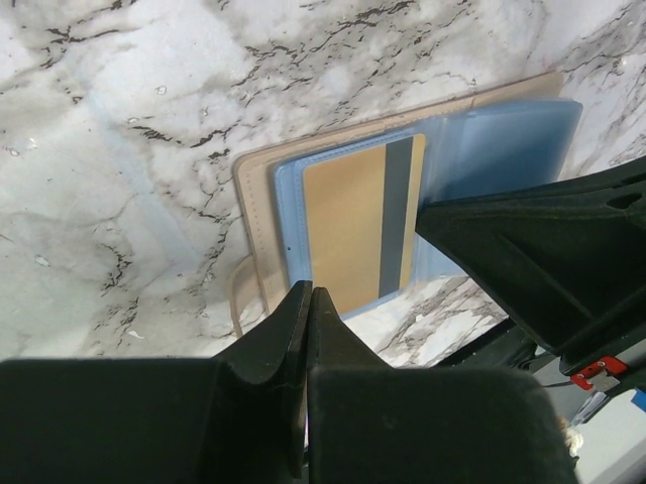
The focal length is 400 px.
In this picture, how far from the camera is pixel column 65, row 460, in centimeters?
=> 2.8
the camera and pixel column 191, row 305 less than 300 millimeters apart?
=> yes
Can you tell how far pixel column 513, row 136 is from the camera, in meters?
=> 0.172
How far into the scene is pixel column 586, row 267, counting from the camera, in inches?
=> 5.6
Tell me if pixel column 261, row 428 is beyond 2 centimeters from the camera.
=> yes
